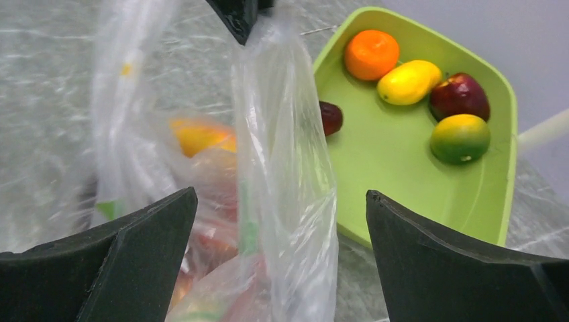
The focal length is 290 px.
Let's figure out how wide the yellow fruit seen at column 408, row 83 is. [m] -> Somewhere near 0.061 m.
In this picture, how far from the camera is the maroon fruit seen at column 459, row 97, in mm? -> It's 427 mm away.
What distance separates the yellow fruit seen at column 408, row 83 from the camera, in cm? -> 43.1 cm from the camera.
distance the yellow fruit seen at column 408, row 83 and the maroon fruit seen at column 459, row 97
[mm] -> ~77 mm
